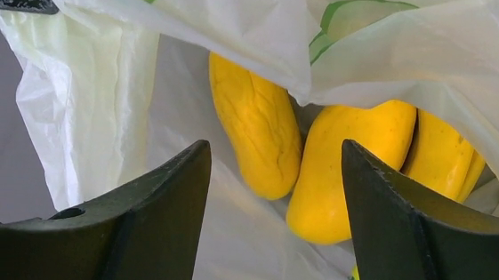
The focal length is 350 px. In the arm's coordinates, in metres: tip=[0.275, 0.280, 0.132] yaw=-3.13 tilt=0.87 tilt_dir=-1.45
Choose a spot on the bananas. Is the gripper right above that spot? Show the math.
Bananas: pixel (258, 125)
Spot straight below the gripper: (292, 131)
Gap right in the picture ≈ -0.020 m
Gap up in the picture ≈ 0.004 m
Picture right, in the arm's axes = (cos(yaw), sin(yaw)) = (cos(-3.13), sin(-3.13)) = (-1.000, -0.012)
Picture up, in the arm's axes = (-sin(yaw), cos(yaw)) = (0.012, -1.000)
Move = gap right · picture right + gap up · picture up = -0.020 · (-1.000, -0.012) + 0.004 · (0.012, -1.000) = (0.020, -0.004) m
Goal = tip + move = (0.275, 0.280) + (0.020, -0.004) = (0.295, 0.276) m
Length of the move = √(0.020² + (-0.004)²) = 0.02040 m
Lined up (within 0.02 m)? 0.02040 ≥ 0.02, so no
